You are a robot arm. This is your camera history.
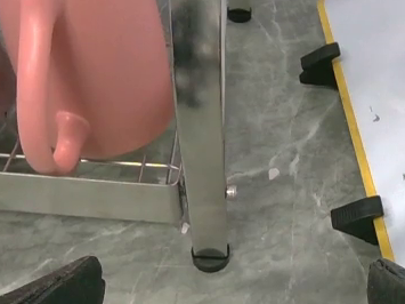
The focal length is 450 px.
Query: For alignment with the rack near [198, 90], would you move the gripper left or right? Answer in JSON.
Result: {"answer": "left"}
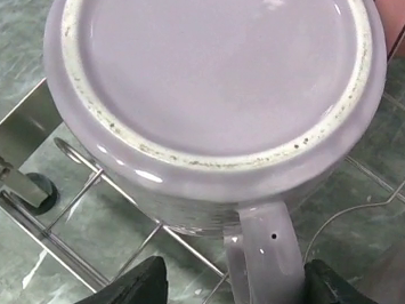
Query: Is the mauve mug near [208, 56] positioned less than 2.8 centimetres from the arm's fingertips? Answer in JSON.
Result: {"answer": false}
